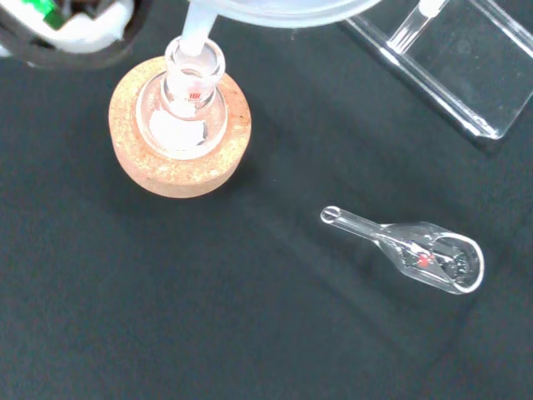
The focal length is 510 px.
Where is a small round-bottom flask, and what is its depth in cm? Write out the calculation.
Position in the image: (180, 124)
Endpoints: (147, 61), (212, 190)
Size in pixels = sqrt((212 - 147)^2 + (190 - 61)^2) = 144 px
Physical size ≈ 8.2 cm
Distance = focal length * physical size / size in pixels = 510 * 8.2 / 144 = 29.0 cm
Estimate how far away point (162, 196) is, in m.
0.302
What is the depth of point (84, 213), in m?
0.289
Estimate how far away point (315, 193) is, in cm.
32.5
